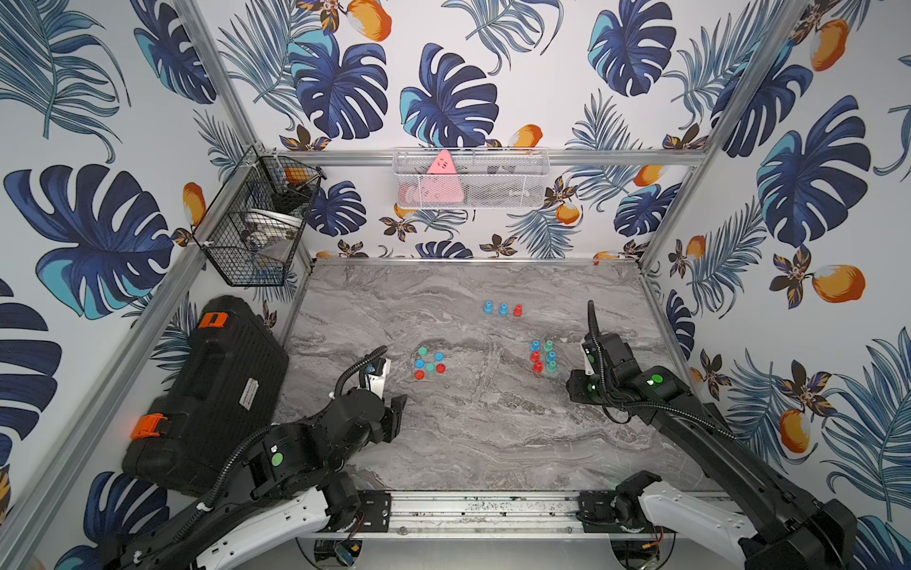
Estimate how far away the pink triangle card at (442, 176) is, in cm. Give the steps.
Endpoints: (442, 150), (442, 203)
Real size ~ 13.2 cm
Size in pixels = 203 - 150 = 53 px
Focal length ~ 350 px
Distance from the camera = focal length * real size / size in pixels = 350 * 13.2 / 53 = 87.2 cm
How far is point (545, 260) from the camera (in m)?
1.296
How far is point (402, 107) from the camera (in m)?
0.867
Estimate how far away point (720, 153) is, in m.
0.918
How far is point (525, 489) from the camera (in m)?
0.797
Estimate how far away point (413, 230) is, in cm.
118.9
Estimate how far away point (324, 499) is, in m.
0.645
